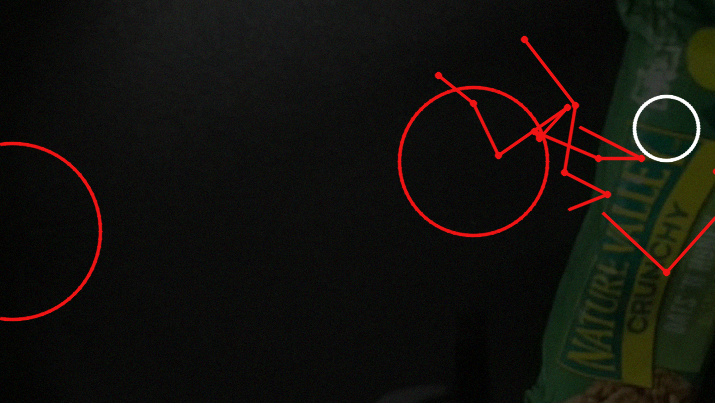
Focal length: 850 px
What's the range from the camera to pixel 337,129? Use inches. Approx. 8.6 inches.
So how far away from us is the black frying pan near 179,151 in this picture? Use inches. Approx. 9.0 inches.
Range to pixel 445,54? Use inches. Approx. 8.1 inches.
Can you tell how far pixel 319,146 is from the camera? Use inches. Approx. 8.7 inches.
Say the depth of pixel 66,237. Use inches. Approx. 9.4 inches.
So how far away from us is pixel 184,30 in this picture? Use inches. Approx. 8.5 inches.
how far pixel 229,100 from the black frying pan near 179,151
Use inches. Approx. 0.8 inches.
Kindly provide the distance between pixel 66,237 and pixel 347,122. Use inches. Approx. 3.3 inches.
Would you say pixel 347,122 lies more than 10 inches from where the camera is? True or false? False.
